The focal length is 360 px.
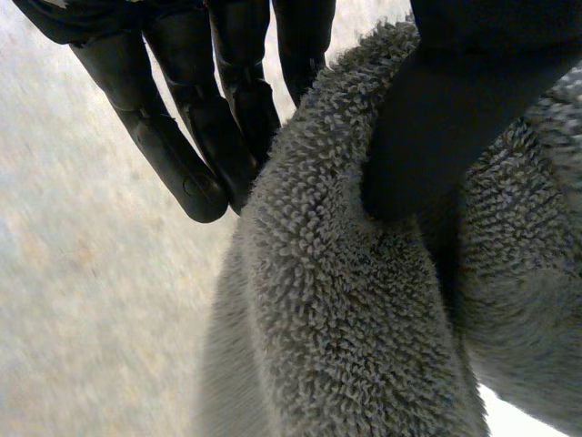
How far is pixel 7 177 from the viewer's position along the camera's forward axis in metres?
0.501

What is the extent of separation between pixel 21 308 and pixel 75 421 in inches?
6.77

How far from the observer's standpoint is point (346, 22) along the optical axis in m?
0.713

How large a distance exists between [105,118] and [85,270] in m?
0.235

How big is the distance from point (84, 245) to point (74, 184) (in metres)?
0.092

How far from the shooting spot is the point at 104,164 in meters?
0.543

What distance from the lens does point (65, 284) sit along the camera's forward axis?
50.5cm

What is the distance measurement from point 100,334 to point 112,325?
0.063ft

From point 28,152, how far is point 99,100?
12.7cm

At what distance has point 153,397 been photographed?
1.697ft

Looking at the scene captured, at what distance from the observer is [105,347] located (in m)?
0.509

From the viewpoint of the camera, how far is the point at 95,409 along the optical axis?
49.4cm

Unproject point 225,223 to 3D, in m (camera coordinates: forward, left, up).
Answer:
(0.584, 0.108, -0.003)

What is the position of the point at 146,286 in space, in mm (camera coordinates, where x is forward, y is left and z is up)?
(537, 219, -98)

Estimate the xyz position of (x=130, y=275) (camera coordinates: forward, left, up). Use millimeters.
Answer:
(532, 241, -81)

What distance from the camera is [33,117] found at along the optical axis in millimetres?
522

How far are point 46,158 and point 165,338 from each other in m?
0.318

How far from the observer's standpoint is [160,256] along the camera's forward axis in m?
0.548
